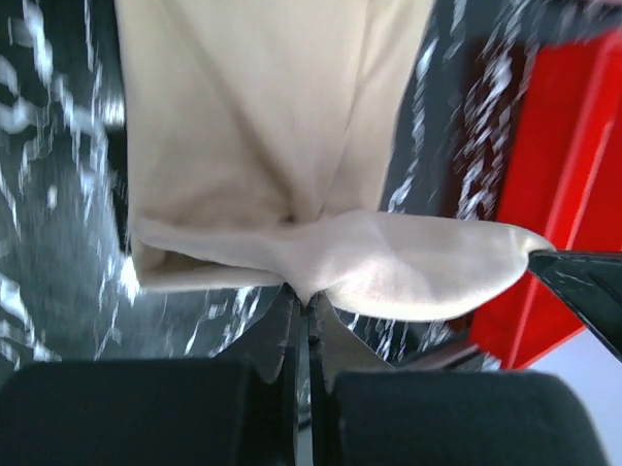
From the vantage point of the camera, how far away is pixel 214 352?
0.265 feet

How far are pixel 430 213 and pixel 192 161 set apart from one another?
0.284 m

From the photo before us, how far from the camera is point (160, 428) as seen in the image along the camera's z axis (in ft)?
0.100

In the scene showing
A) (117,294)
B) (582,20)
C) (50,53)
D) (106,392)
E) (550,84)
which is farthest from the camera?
(582,20)

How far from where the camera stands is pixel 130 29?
0.229 metres

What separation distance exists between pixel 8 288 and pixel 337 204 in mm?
243

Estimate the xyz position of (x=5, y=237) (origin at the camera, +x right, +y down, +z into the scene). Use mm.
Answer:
(-179, 3, 233)

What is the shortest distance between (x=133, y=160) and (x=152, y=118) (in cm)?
2.9

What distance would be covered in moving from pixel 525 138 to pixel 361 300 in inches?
16.37

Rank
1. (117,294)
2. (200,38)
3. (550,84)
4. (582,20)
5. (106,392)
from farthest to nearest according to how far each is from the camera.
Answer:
(582,20), (550,84), (117,294), (200,38), (106,392)

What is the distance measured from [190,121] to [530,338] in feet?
1.970

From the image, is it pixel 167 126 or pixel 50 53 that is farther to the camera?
pixel 167 126

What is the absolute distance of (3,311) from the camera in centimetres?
24.5

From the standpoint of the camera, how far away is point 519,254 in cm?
25.5

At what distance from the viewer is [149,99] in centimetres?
24.6

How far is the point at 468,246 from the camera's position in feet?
0.815

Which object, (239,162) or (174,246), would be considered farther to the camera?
(239,162)

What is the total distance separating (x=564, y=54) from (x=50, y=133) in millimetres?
484

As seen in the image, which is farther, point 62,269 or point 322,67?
point 322,67

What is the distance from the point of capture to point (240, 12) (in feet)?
0.839

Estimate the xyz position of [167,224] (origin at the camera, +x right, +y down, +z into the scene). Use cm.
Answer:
(-9.6, -0.6, 26.9)

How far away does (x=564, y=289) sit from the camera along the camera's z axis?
0.836 ft

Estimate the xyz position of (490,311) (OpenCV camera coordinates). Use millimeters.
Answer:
(252, 111, 559)
